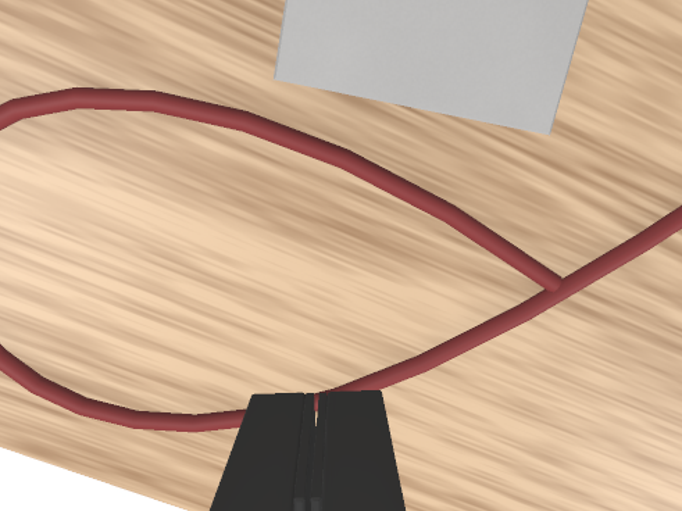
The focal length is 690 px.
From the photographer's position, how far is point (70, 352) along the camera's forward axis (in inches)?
10.24

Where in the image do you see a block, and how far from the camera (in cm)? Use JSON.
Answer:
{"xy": [429, 22], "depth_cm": 16.9}

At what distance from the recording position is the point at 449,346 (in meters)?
0.252

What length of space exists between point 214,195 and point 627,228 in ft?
0.477

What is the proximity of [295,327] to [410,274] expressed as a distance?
0.047 meters

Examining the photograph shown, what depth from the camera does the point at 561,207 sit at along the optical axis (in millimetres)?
240

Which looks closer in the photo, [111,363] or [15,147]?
[15,147]

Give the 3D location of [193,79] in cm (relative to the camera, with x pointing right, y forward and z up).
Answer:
(-4.8, 22.7, 5.7)

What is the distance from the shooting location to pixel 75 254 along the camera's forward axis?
0.247 metres

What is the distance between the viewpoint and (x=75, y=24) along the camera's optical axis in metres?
0.222

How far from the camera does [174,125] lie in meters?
0.232

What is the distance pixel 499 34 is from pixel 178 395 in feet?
0.577

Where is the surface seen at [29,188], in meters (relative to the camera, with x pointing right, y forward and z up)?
(-0.106, 0.240, 0.023)

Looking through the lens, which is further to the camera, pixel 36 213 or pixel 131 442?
pixel 131 442

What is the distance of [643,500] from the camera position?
0.920 feet

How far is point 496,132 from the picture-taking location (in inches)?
9.12

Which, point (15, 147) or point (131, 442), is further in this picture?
point (131, 442)

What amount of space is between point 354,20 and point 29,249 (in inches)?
5.80
